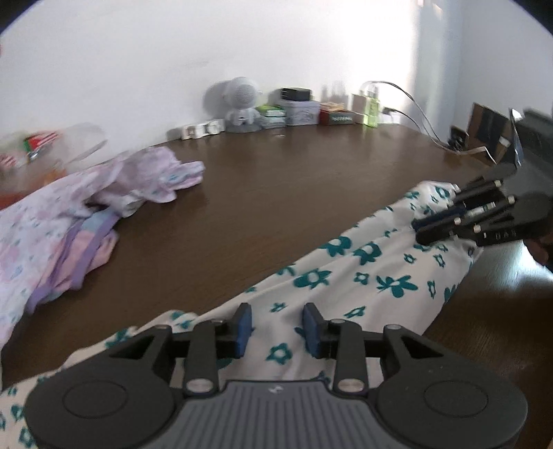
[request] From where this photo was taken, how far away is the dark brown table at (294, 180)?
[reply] The dark brown table at (294, 180) is at a depth of 35.1 cm.
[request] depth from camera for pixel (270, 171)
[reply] Relative to the camera, pixel (270, 171) sits at a depth of 37.5 cm.
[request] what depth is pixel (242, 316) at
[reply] Relative to the camera, pixel (242, 316) sits at a depth of 12.2 cm.
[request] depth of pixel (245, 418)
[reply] The camera is separated from pixel (245, 418) by 4.9 cm.
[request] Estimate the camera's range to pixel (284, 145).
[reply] The camera sees pixel (284, 145) at a depth of 47.4 cm.
